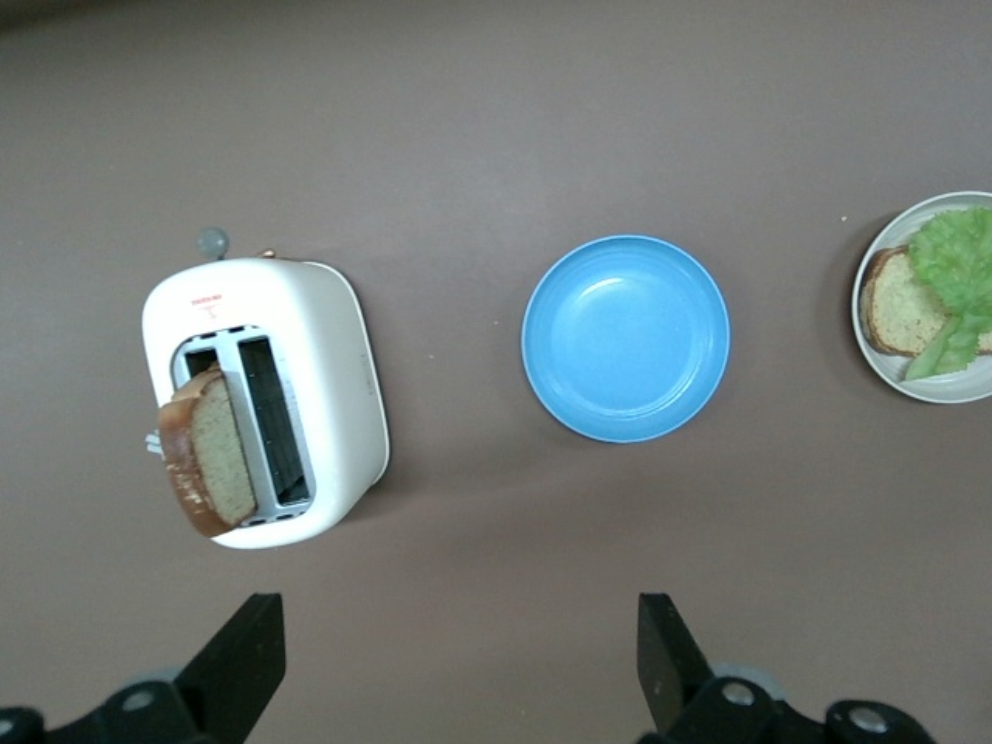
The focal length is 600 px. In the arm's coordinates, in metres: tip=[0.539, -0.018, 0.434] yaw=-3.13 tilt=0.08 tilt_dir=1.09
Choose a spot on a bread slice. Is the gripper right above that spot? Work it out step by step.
Bread slice: at (202, 440)
Going straight down, the gripper lands at: (507, 371)
Offset right in the picture ≈ -0.196 m
Offset up in the picture ≈ -0.013 m
Picture right, in the arm's axes = (cos(yaw), sin(yaw)) = (cos(-3.13), sin(-3.13)) = (-1.000, -0.012)
Picture up, in the arm's axes = (-sin(yaw), cos(yaw)) = (0.012, -1.000)
Move = offset right × picture right + offset up × picture up = -0.196 × (-1.000, -0.012) + (-0.013) × (0.012, -1.000) = (0.196, 0.015) m
Goal = tip + move = (0.539, -0.018) + (0.196, 0.015) = (0.735, -0.003) m
Distance to move = √(0.196² + 0.015²) = 0.197 m
Lined up (within 0.02 m)? 0.197 ≥ 0.02, so no
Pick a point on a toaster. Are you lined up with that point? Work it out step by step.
Toaster: at (281, 324)
Going straight down, the gripper lands at: (507, 371)
Offset right in the picture ≈ -0.161 m
Offset up in the picture ≈ 0.060 m
Picture right, in the arm's axes = (cos(yaw), sin(yaw)) = (cos(-3.13), sin(-3.13)) = (-1.000, -0.012)
Picture up, in the arm's axes = (-sin(yaw), cos(yaw)) = (0.012, -1.000)
Move = offset right × picture right + offset up × picture up = -0.161 × (-1.000, -0.012) + 0.060 × (0.012, -1.000) = (0.162, -0.058) m
Goal = tip + move = (0.539, -0.018) + (0.162, -0.058) = (0.701, -0.076) m
Distance to move = √(0.162² + (-0.058)²) = 0.172 m
Lined up (within 0.02 m)? 0.172 ≥ 0.02, so no
